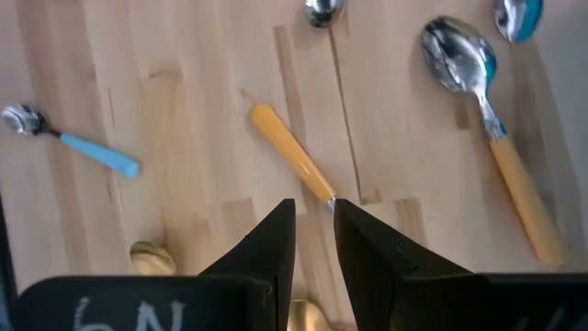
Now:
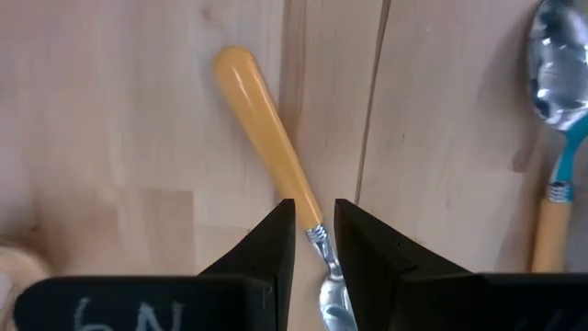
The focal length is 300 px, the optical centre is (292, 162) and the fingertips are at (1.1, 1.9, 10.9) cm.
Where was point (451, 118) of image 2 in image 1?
[399, 108]
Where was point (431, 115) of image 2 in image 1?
[386, 111]
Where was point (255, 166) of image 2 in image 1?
[287, 171]
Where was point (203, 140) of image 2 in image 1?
[253, 162]
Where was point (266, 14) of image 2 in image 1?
[274, 84]
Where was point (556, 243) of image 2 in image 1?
[516, 171]
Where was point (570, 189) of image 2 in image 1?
[500, 125]
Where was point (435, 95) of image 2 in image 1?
[383, 98]
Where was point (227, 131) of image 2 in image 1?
[266, 154]
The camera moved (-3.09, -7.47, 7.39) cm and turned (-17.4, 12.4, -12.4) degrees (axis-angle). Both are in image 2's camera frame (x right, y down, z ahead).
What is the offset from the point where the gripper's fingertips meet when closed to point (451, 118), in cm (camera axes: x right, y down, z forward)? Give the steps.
Same point in image 1: (399, 108)
Lens distortion: small
Without the rotation = (399, 108) rotated by (17.4, -12.4, 12.4) degrees = (356, 31)
Disparity in x = 356 - 451 = -95 px
Pixels from centre = 356 - 292 = 64 px
Depth = (focal length * move right - pixels from centre * move ahead) / disparity = (300 * (-3.09) - 64 * 7.39) / (-95) = (-927 - 472.96) / (-95) = -1399.96 / (-95) = 14.7 cm
Right of the camera = (x - centre x) * depth / focal length = (451 - 292) * 14.7 / 300 = 7.8 cm
Down from the camera = (y - centre y) * depth / focal length = (118 - 162) * 14.7 / 300 = -2.2 cm
Offset = (right, down, depth) - fingertips = (7.8, -2.2, 14.7) - (1.1, 1.9, 10.9) = (6.7, -4.1, 3.8) cm
Is that point where the fingertips would close? no
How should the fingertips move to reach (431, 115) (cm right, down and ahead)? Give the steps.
Same point in image 1: (386, 111)
Lens distortion: small
Without the rotation = (386, 111) rotated by (17.4, -12.4, 12.4) degrees = (343, 31)
Disparity in x = 343 - 431 = -88 px
Pixels from centre = 343 - 292 = 51 px
Depth = (focal length * move right - pixels from centre * move ahead) / disparity = (300 * (-3.09) - 51 * 7.39) / (-88) = (-927 - 376.89) / (-88) = -1303.89 / (-88) = 14.8 cm
Right of the camera = (x - centre x) * depth / focal length = (431 - 292) * 14.8 / 300 = 6.9 cm
Down from the camera = (y - centre y) * depth / focal length = (115 - 162) * 14.8 / 300 = -2.3 cm
Offset = (right, down, depth) - fingertips = (6.9, -2.3, 14.8) - (1.1, 1.9, 10.9) = (5.8, -4.2, 3.9) cm
Is that point where the fingertips would close? no
